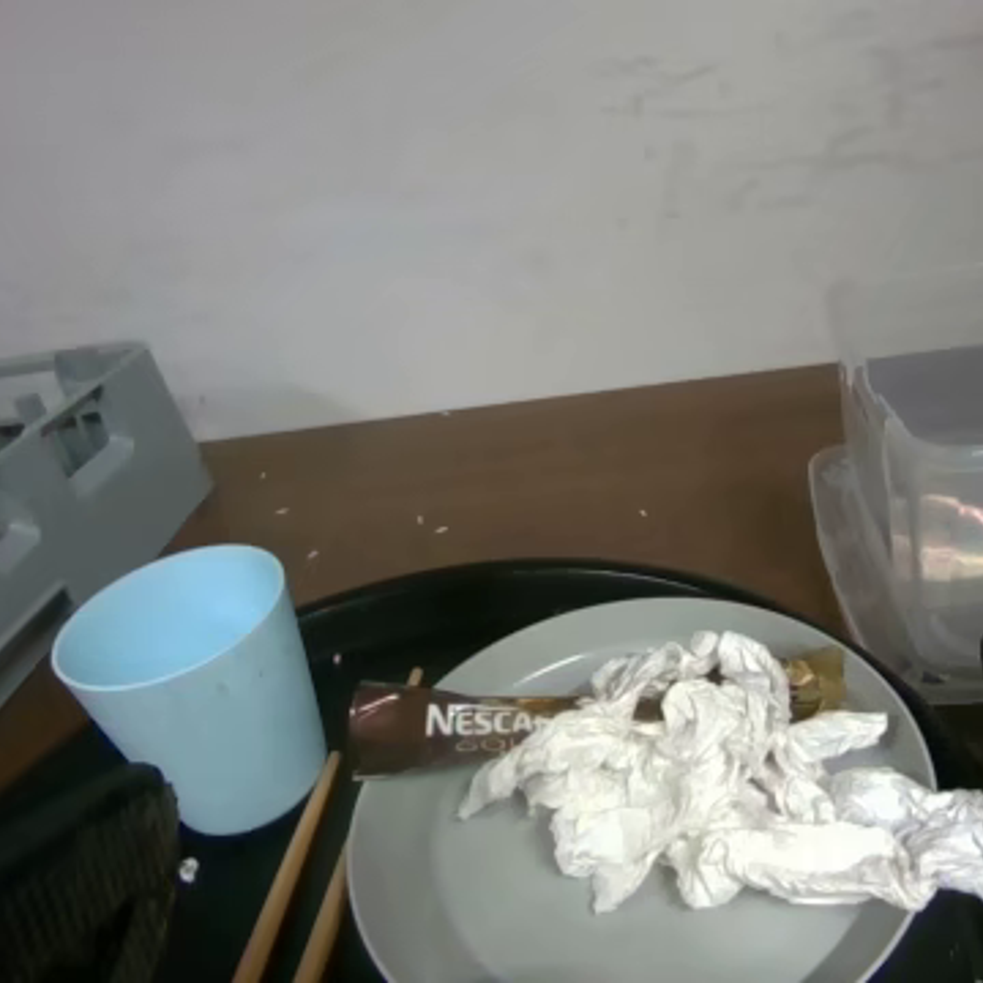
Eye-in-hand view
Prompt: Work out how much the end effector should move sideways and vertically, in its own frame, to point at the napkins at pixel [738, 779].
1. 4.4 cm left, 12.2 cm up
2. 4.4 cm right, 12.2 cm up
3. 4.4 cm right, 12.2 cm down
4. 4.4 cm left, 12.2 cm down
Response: 3. 4.4 cm right, 12.2 cm down

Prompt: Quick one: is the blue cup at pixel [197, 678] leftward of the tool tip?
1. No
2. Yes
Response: 2. Yes

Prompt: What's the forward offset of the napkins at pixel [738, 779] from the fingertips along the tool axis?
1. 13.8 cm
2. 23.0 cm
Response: 1. 13.8 cm

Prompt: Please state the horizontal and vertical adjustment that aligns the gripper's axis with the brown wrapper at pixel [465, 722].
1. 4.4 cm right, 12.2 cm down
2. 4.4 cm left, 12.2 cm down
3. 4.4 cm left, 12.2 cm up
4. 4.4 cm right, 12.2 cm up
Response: 2. 4.4 cm left, 12.2 cm down

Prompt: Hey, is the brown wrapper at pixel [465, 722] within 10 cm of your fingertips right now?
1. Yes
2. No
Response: 2. No

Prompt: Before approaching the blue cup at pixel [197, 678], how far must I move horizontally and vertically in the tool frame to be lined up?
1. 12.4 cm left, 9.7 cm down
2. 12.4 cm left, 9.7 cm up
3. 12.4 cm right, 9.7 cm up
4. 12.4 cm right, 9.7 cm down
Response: 1. 12.4 cm left, 9.7 cm down

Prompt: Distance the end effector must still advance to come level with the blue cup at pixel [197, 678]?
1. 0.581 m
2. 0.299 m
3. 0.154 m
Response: 3. 0.154 m

